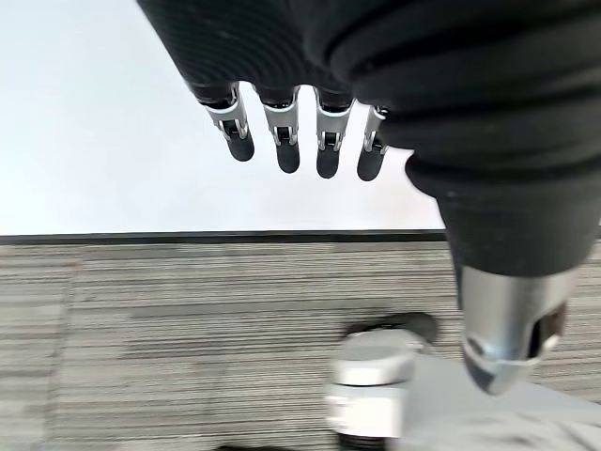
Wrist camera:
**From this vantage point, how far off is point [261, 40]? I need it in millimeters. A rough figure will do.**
~66 mm

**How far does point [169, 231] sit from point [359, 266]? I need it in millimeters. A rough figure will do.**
~405 mm

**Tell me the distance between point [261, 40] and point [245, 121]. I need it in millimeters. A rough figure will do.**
~76 mm

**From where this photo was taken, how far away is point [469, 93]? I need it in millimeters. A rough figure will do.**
~45 mm

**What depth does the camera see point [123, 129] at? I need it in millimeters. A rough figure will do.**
~406 mm

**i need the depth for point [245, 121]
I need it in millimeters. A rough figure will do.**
~139 mm

